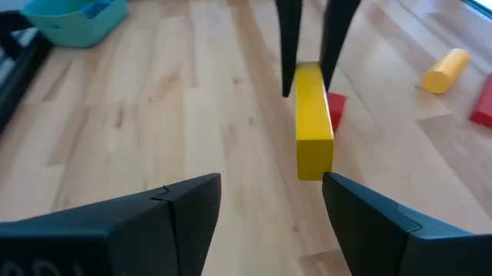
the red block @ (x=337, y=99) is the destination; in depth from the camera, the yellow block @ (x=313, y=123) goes farther
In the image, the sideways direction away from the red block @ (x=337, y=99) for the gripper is left.
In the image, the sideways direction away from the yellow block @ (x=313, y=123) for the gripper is left.
